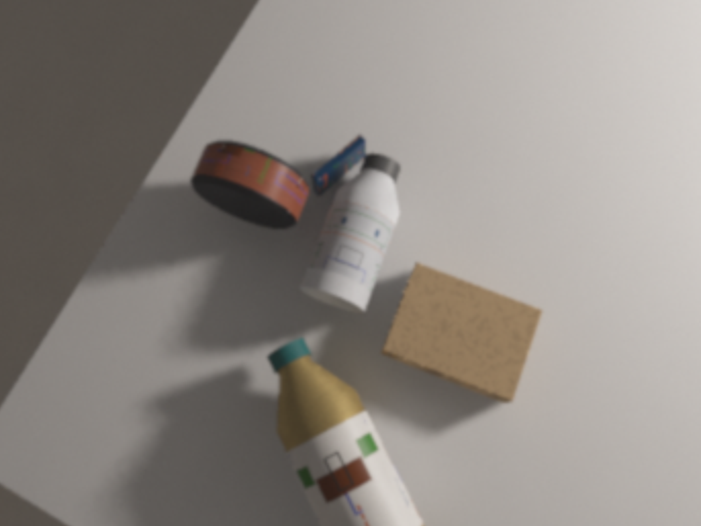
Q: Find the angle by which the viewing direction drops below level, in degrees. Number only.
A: 76
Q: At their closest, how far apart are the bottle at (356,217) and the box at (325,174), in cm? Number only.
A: 0.7
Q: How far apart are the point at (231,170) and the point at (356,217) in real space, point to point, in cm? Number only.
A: 9.6
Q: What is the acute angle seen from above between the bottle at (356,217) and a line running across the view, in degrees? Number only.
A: 70
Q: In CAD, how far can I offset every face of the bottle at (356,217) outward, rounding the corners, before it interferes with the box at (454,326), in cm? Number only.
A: 2.3
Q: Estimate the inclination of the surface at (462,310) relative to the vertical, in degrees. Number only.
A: 90
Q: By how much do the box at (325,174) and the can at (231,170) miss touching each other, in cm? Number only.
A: 0.8
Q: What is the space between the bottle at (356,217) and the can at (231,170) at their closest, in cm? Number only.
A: 2.0
